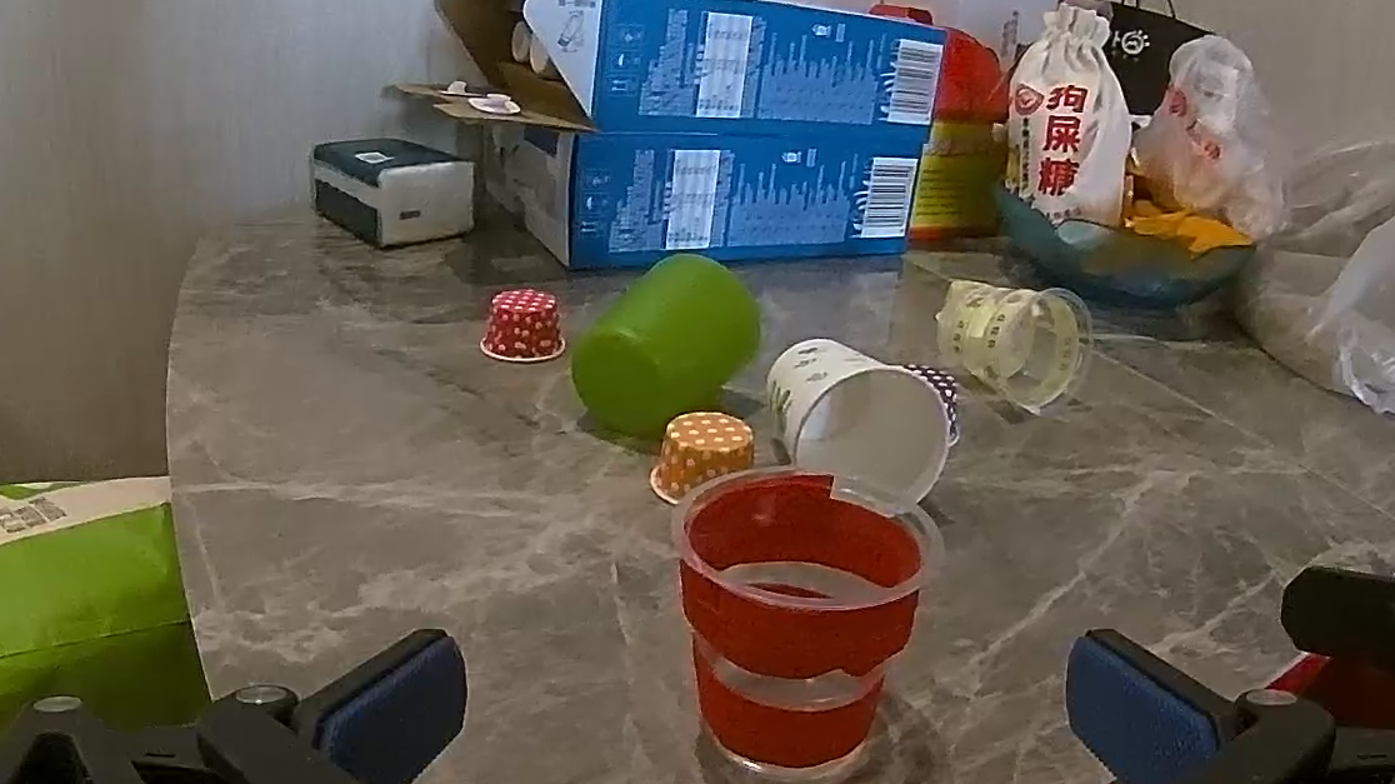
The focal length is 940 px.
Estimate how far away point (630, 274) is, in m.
0.684
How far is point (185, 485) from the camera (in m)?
0.363
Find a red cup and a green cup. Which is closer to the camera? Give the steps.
Red cup: pixel (809, 539), depth ≈ 28.9 cm
Green cup: pixel (676, 335), depth ≈ 44.4 cm
Comparison: 28.9 < 44.4
Closer: red cup
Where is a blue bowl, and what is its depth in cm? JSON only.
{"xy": [1114, 268], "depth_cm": 71.2}
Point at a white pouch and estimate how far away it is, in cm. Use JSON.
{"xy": [1065, 99], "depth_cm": 71.1}
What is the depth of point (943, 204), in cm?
85.8
